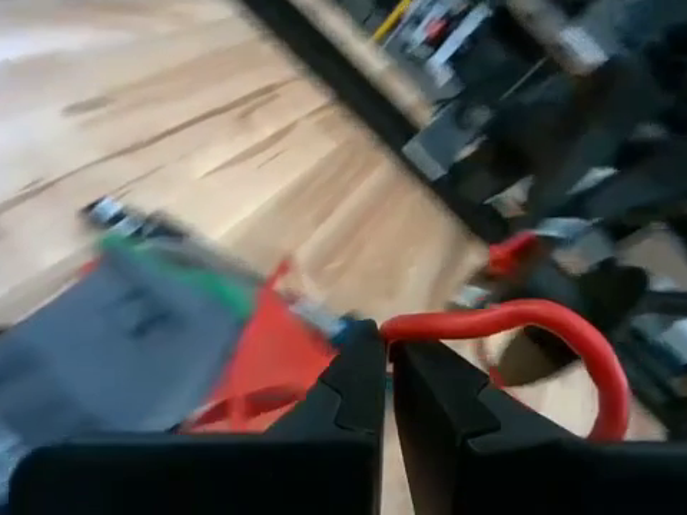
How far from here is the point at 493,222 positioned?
1.708 ft

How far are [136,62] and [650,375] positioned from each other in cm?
64.2

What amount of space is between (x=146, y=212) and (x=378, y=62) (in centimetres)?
43.9

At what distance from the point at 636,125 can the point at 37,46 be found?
0.362m

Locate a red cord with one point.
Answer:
(557, 325)

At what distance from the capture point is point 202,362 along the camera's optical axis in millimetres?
179

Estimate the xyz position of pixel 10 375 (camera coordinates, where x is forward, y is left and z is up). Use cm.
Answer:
(16.5, 12.2, -4.3)

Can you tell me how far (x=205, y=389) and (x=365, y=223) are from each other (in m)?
0.268

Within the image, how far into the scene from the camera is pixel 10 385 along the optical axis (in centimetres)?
16.3

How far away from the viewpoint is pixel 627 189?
0.186 metres

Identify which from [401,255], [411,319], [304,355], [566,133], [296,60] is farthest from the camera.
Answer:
[296,60]

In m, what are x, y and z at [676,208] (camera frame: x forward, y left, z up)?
(0.190, -0.135, 0.020)

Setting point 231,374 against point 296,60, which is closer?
point 231,374

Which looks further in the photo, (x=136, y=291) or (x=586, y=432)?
(x=586, y=432)

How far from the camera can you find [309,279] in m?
0.347

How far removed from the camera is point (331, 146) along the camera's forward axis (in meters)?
0.457

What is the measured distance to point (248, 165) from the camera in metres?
0.373

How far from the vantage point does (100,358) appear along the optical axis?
0.170 m
